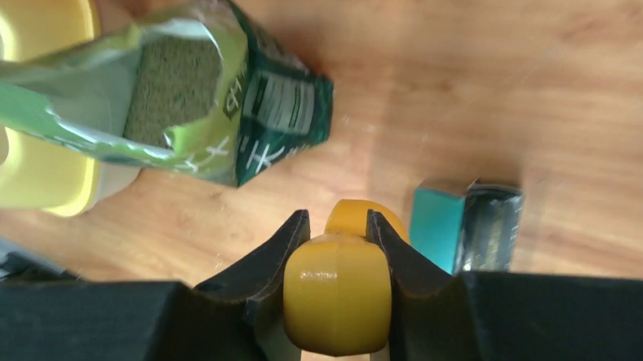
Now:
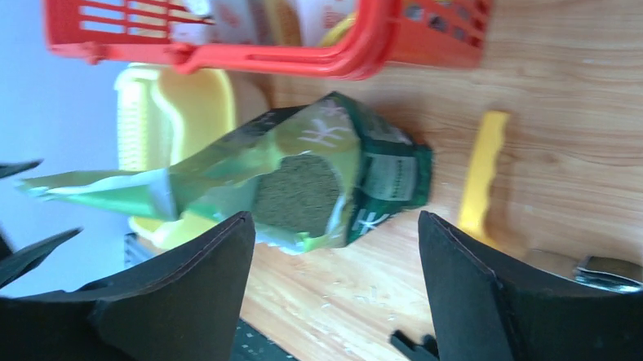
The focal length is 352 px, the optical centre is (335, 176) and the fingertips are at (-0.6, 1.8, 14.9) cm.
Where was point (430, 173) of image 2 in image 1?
[330, 106]
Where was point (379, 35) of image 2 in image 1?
out of view
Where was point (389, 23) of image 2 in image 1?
out of view
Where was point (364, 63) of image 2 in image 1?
out of view
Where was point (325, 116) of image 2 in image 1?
[206, 8]
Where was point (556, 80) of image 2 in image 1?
[451, 5]
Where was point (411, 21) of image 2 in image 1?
out of view
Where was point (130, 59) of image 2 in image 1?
out of view
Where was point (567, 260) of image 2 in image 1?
[459, 184]
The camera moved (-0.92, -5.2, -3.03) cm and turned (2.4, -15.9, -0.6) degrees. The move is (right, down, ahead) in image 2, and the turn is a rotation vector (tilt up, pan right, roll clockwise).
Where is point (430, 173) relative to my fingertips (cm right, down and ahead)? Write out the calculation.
In image 1: (330, 106)
Lens distortion: small
With the camera's turn undone = (330, 106) rotated by (-2.4, 15.9, 0.6) degrees = (430, 120)
Shift in y = 120 - 173 = -53 px
Pixels from centre = 120 - 176 = -56 px
Depth = (focal length * move down - pixels from centre * move ahead) / shift = (352 * (-5.2) - (-56) * (-3.03)) / (-53) = (-1830.4 - 169.68) / (-53) = -2000.08 / (-53) = 37.7 cm
Right of the camera = (x - centre x) * depth / focal length = (430 - 335) * 37.7 / 352 = 10.2 cm
Down from the camera = (y - centre y) * depth / focal length = (173 - 176) * 37.7 / 352 = -0.3 cm
Offset = (right, down, depth) - fingertips = (10.2, -0.3, 37.7) - (-0.6, 1.8, 14.9) = (10.8, -2.1, 22.8) cm
Between the fingers? no
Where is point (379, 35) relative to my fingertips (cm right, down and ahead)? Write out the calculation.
In image 1: out of view, so can't triangulate
Depth ≈ 13.7 cm
Right of the camera = (x - centre x) * depth / focal length = (379 - 335) * 13.7 / 352 = 1.7 cm
Down from the camera = (y - centre y) * depth / focal length = (35 - 176) * 13.7 / 352 = -5.5 cm
Offset = (right, down, depth) - fingertips = (1.7, -5.5, 13.7) - (-0.6, 1.8, 14.9) = (2.3, -7.3, -1.2) cm
Between the fingers? no
